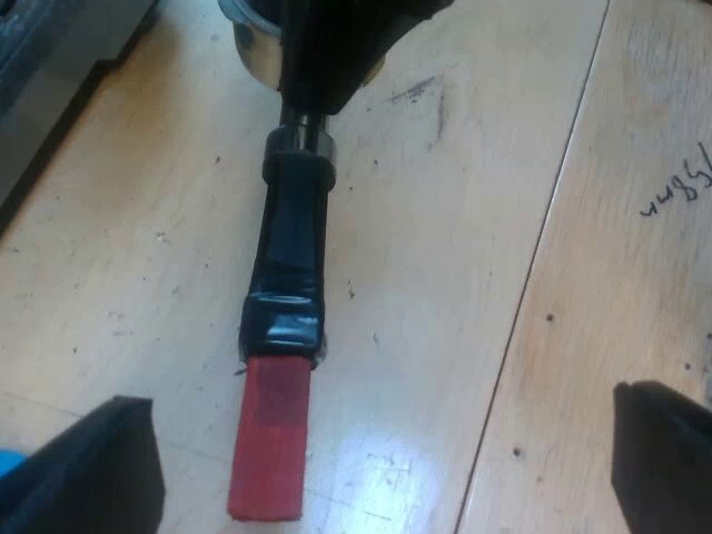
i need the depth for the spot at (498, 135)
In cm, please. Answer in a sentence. Looking through the camera, the spot at (498, 135) is about 38.3 cm away.
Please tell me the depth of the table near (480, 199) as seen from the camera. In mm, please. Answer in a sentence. From where the picture was taken, the table near (480, 199) is about 365 mm away.
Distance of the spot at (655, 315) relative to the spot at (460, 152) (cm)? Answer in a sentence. The actual distance between the spot at (460, 152) and the spot at (655, 315) is close to 13.3 cm.
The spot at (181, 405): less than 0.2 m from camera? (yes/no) No.
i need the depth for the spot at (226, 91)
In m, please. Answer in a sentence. The z-distance from the camera to the spot at (226, 91) is 0.383 m.
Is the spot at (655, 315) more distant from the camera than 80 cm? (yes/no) No.
